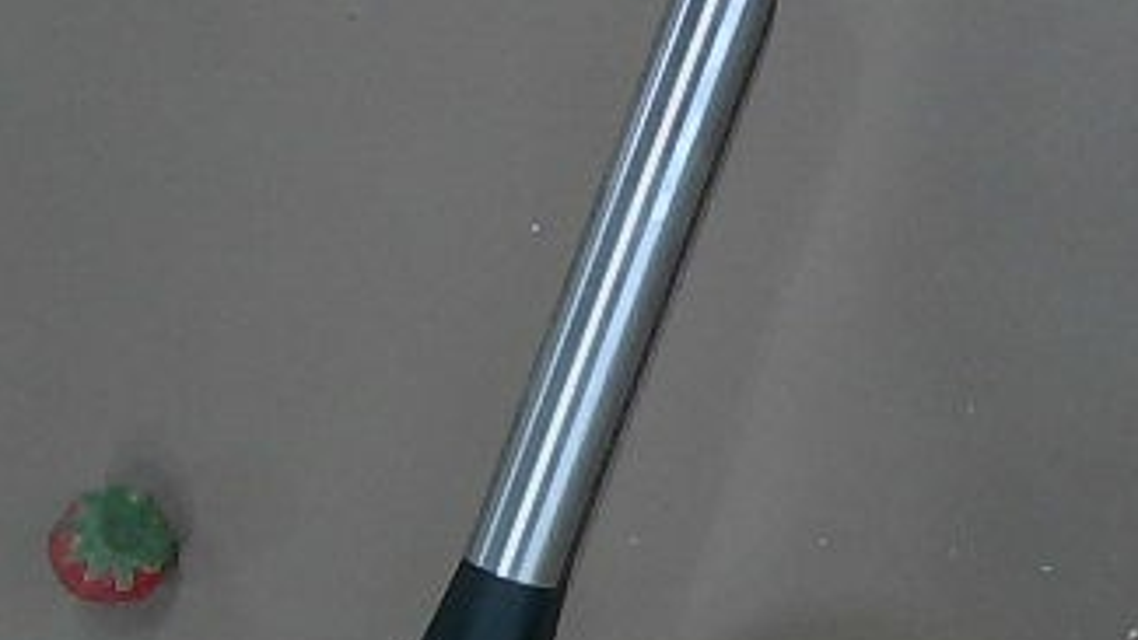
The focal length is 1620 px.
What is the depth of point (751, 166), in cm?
41.6
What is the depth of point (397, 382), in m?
0.442
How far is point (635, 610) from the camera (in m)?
0.416
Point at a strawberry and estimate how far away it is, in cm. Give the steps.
Location: (113, 543)
Edge pixels: (69, 590), (155, 503)
Size in the image = √((155 - 69)² + (590 - 503)²) = 122 px
Physical size ≈ 3.2 cm
Distance = focal length × physical size / size in the image = 1620 × 3.2 / 122 = 42.5 cm
